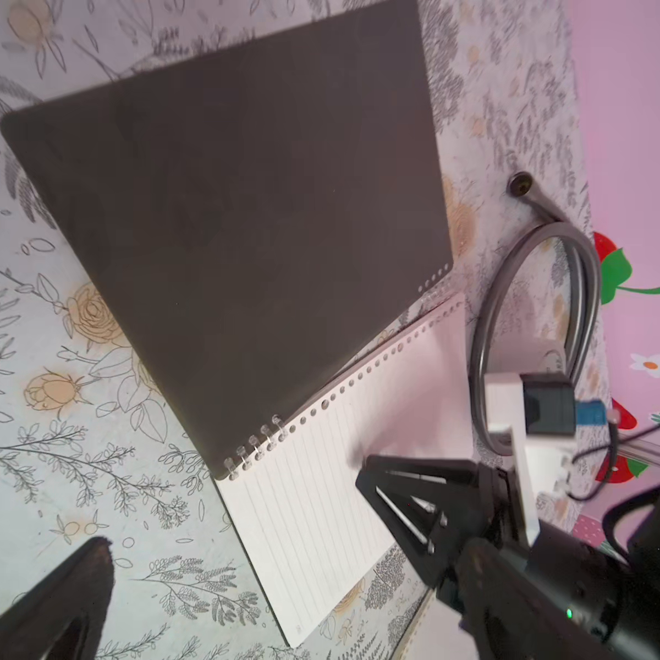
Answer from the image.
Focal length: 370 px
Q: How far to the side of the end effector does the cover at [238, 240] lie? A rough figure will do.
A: Left 3 centimeters.
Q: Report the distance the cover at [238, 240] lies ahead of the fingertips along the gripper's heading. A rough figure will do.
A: About 15 centimeters.
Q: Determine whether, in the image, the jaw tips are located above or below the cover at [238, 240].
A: Below.
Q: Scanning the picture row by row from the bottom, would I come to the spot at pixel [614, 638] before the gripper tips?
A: Yes.
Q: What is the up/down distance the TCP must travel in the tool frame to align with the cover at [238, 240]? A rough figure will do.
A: Up 4 centimeters.
